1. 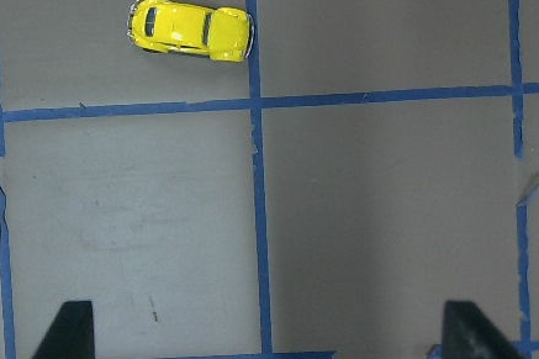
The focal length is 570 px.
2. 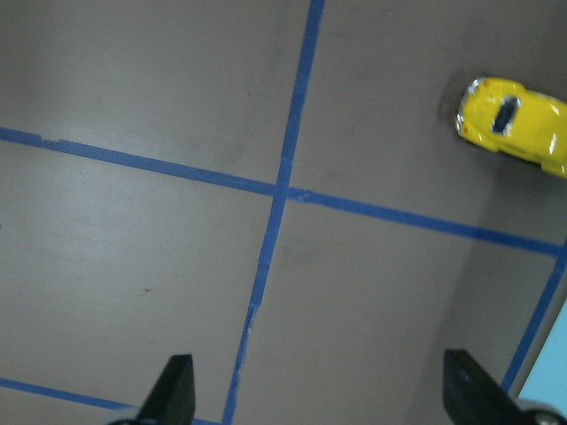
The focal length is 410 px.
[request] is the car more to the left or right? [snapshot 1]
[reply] left
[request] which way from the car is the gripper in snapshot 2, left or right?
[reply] left
